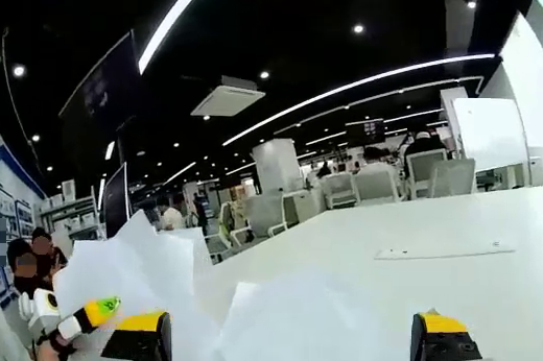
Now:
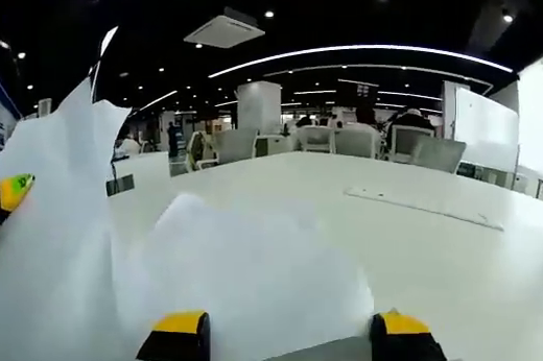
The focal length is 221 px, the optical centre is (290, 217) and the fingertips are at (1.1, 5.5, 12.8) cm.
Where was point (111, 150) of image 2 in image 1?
[190, 275]
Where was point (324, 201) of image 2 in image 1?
[359, 271]
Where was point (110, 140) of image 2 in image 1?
[187, 267]
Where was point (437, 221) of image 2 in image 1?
[456, 264]
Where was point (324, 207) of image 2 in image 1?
[360, 277]
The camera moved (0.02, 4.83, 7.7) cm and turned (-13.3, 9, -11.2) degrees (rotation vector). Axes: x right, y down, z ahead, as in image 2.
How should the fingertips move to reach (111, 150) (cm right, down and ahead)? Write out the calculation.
Match in image 1: (190, 275)
Lens distortion: too large to triangulate
Depth by eye ≈ 13.9 cm
Right of the camera ≈ -15.8 cm
Down from the camera ≈ -5.9 cm
From the fingertips = (right, down, depth) - fingertips = (-15.8, -5.9, 13.9) - (1.1, 5.5, 12.8) = (-16.9, -11.4, 1.1) cm
Between the fingers? no
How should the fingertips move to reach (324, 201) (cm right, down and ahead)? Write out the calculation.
Match in image 1: (359, 271)
Lens distortion: too large to triangulate
Depth by eye ≈ 33.4 cm
Right of the camera = (x - centre x) × depth / focal length = (324 - 290) × 33.4 / 221 = 5.1 cm
Down from the camera = (y - centre y) × depth / focal length = (201 - 217) × 33.4 / 221 = -2.4 cm
From the fingertips = (right, down, depth) - fingertips = (5.1, -2.4, 33.4) - (1.1, 5.5, 12.8) = (4.0, -7.9, 20.6) cm
Between the fingers? no
